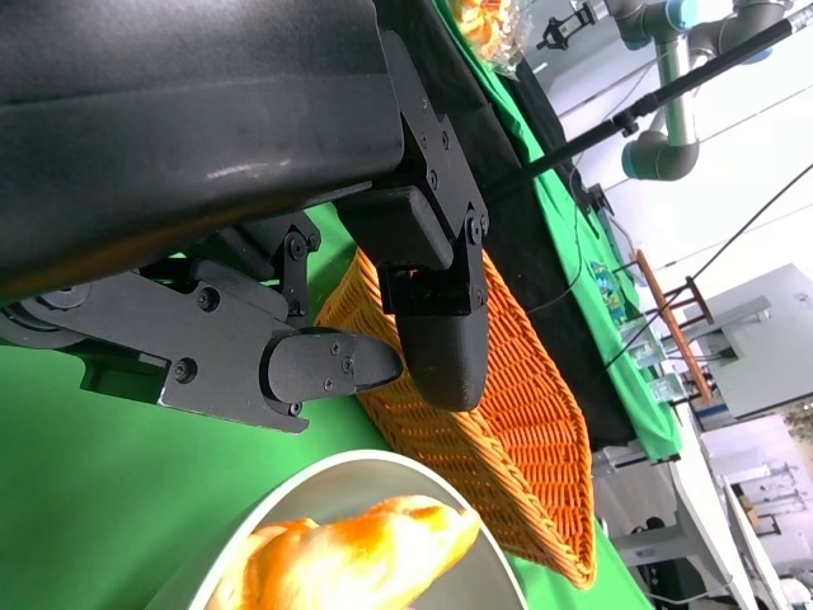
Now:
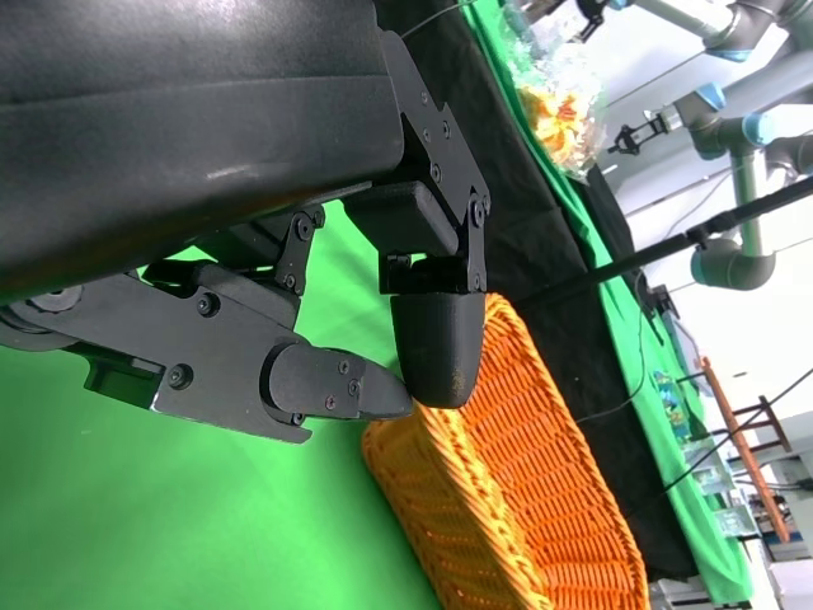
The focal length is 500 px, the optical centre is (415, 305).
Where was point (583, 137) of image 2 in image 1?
[509, 27]
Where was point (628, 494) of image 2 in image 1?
[573, 376]
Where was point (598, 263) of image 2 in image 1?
[531, 158]
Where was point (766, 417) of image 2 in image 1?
[692, 294]
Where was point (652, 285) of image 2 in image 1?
[587, 184]
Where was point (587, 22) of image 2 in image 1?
out of view
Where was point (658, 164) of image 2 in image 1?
[587, 59]
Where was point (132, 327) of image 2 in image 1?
on the gripper
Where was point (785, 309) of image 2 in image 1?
[709, 197]
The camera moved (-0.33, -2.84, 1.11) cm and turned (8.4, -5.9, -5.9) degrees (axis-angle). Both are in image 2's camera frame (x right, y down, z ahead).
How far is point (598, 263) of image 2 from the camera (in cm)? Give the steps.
Match in image 1: (531, 158)
Lens distortion: small
Without the rotation = (531, 158) rotated by (-8.4, 5.9, 5.9) degrees = (593, 247)
Disparity in y = 247 - 263 = -16 px
Pixels from centre = 247 - 305 = -58 px
Depth = (focal length * move down - pixels from centre * move ahead) / disparity = (500 * (-2.84) - (-58) * 1.11) / (-16) = (-1420 - (-64.38)) / (-16) = -1355.62 / (-16) = 84.7 cm
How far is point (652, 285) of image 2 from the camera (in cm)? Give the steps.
Match in image 1: (587, 184)
Lens distortion: small
Without the rotation = (587, 184) rotated by (-8.4, 5.9, 5.9) degrees = (650, 277)
Disparity in y = 277 - 285 = -8 px, too small to triangulate
Estimated depth: about 170.1 cm
